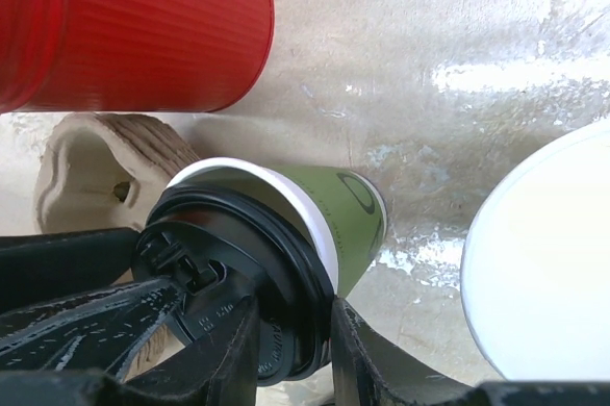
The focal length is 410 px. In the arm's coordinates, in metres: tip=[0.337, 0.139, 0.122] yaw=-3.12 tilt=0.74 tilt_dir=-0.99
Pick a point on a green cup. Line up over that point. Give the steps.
Green cup: at (336, 208)
Where the gripper would land: (295, 305)
Error right in the picture ≈ 0.005 m
Error up in the picture ≈ 0.032 m
Picture right, in the arm's axes = (cos(yaw), sin(yaw)) = (cos(-3.12), sin(-3.12)) = (-1.000, -0.022)
Picture up, in the arm's axes = (-sin(yaw), cos(yaw)) = (0.022, -1.000)
Move = error right × picture right + error up × picture up = 0.005 × (-1.000, -0.022) + 0.032 × (0.022, -1.000) = (-0.004, -0.032) m
Target = tip + move = (0.337, 0.139) + (-0.004, -0.032) = (0.333, 0.107) m
Length of the move = √((-0.004)² + (-0.032)²) = 0.032 m
Lined up before moving (within 0.02 m)? 0.032 ≥ 0.02, so no
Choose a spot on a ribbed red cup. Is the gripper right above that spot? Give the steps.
Ribbed red cup: at (52, 54)
Where the gripper would land: (295, 305)
Error right in the picture ≈ -0.078 m
Error up in the picture ≈ 0.087 m
Picture right, in the arm's axes = (cos(yaw), sin(yaw)) = (cos(-3.12), sin(-3.12)) = (-1.000, -0.022)
Picture up, in the arm's axes = (-sin(yaw), cos(yaw)) = (0.022, -1.000)
Move = error right × picture right + error up × picture up = -0.078 × (-1.000, -0.022) + 0.087 × (0.022, -1.000) = (0.080, -0.085) m
Target = tip + move = (0.337, 0.139) + (0.080, -0.085) = (0.417, 0.054) m
Length of the move = √(0.080² + (-0.085)²) = 0.117 m
Lined up (within 0.02 m)? 0.117 ≥ 0.02, so no
